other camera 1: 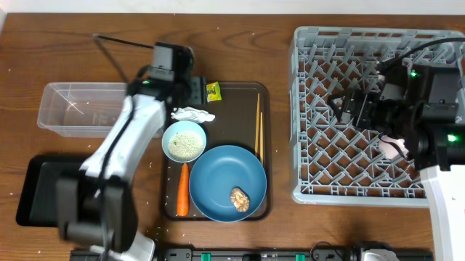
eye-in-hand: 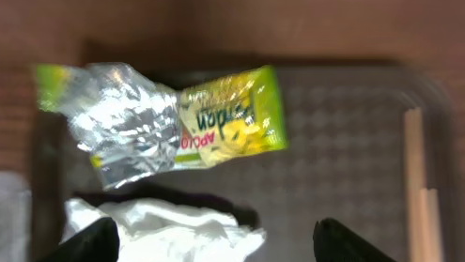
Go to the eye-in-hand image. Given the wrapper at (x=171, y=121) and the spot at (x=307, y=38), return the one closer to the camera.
the wrapper at (x=171, y=121)
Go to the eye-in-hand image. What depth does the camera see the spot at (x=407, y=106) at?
24.7 centimetres
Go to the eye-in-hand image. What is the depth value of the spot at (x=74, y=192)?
18.9 centimetres
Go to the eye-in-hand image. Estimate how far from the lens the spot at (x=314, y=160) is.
22.8 centimetres
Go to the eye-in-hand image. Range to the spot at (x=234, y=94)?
20.3 centimetres
